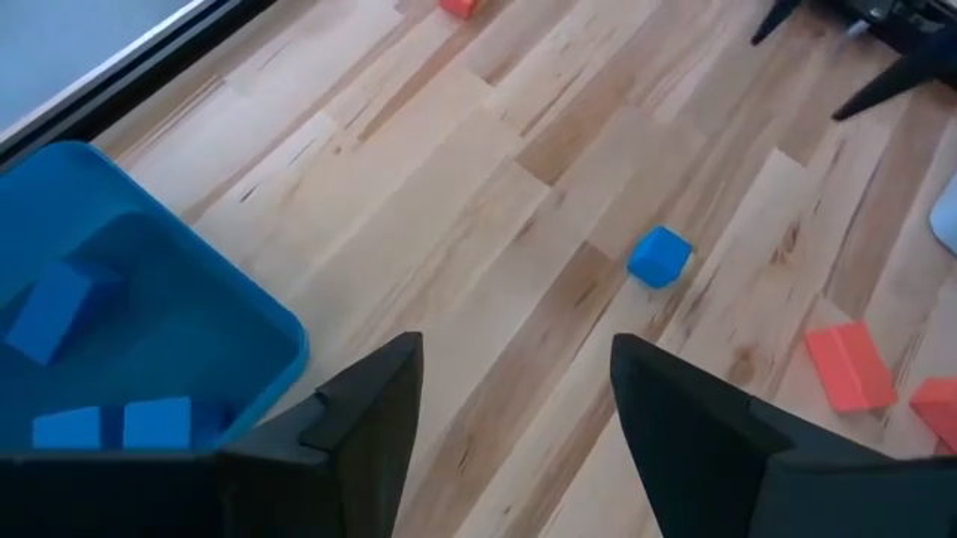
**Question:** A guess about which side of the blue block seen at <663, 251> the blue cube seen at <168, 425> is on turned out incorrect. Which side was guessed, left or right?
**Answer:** right

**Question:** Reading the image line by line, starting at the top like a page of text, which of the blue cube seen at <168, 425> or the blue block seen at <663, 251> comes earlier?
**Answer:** the blue block

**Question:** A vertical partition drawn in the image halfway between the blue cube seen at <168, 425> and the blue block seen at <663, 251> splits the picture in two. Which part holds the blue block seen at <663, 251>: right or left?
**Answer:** right

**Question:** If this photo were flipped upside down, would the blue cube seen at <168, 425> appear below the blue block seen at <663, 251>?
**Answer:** no

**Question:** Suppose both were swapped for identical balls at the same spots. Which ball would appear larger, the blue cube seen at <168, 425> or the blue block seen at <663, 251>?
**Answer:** the blue cube

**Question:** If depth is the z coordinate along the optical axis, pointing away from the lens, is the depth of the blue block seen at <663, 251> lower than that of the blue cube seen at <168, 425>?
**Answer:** no

